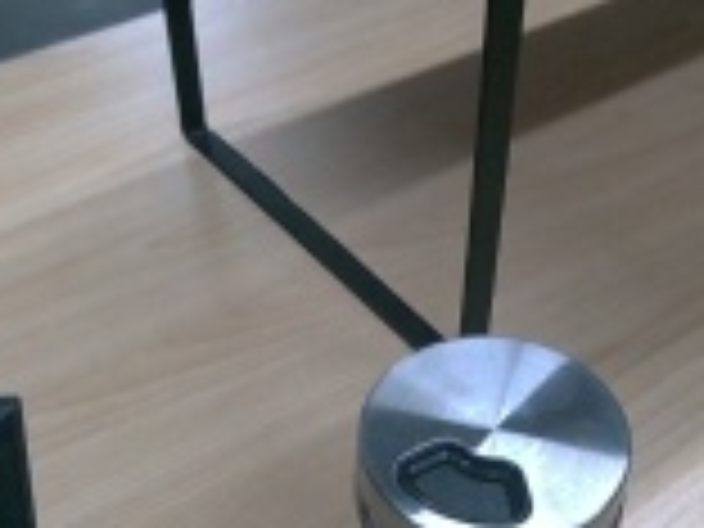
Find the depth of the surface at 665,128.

24.2 in

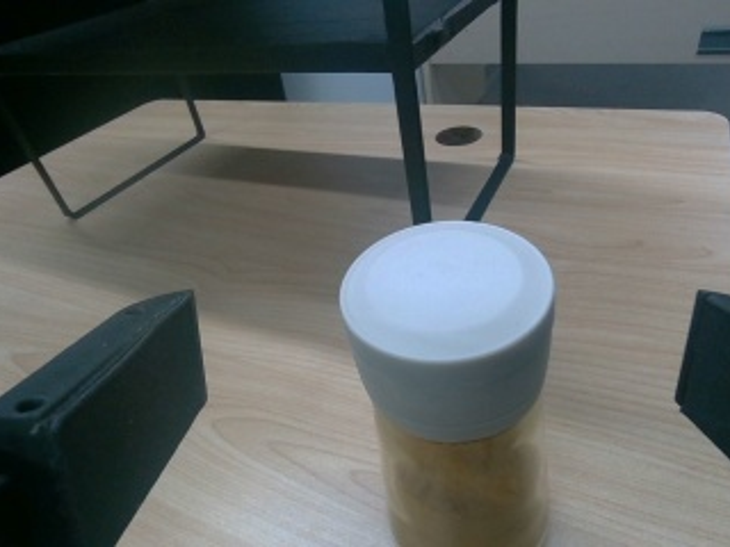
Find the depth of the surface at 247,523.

11.4 in

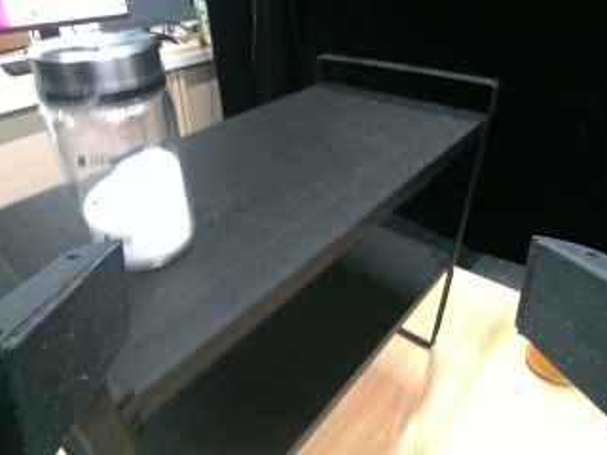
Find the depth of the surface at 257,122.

16.8 in

